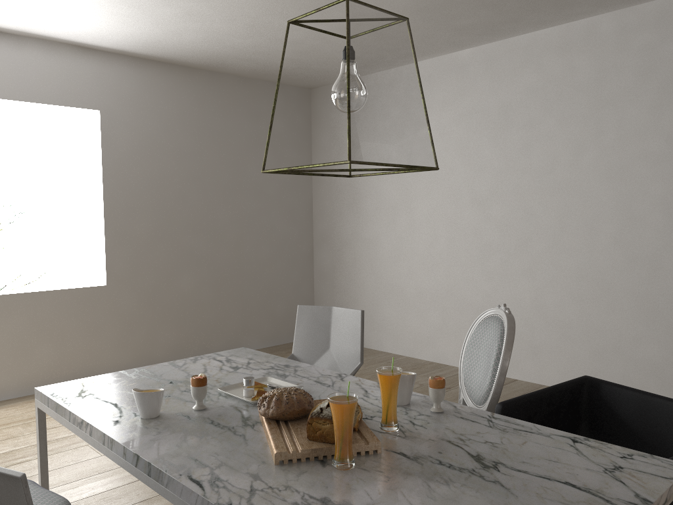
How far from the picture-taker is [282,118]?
531cm

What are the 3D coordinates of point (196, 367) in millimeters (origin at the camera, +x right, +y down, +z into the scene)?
(-544, 447, 2270)

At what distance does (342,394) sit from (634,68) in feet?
10.0

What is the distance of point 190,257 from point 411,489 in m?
3.76

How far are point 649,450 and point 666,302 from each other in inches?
73.3

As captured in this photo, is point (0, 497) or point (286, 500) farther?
point (286, 500)

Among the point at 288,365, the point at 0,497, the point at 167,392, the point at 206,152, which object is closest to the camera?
the point at 0,497

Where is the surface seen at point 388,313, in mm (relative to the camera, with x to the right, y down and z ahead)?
(439, 518, 4962)

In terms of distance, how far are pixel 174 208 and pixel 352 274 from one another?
1.66 meters

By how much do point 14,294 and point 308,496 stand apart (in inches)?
132

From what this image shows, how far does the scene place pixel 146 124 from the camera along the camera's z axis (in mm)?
4422

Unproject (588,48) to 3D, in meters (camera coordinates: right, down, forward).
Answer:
(1.57, -1.27, 3.63)

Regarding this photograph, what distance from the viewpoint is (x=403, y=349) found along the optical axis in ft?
15.9

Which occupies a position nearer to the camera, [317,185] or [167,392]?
[167,392]

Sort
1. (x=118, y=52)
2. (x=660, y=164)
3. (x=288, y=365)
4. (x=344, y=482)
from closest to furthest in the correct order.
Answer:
(x=344, y=482)
(x=288, y=365)
(x=660, y=164)
(x=118, y=52)

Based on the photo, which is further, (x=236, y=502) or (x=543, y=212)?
(x=543, y=212)

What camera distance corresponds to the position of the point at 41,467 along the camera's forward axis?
202 centimetres

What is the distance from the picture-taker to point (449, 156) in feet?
14.5

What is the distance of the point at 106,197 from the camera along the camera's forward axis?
166 inches

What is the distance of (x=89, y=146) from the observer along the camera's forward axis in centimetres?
453

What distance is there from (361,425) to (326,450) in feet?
0.54

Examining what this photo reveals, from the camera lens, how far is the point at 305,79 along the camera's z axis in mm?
5144

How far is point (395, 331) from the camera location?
4.91m
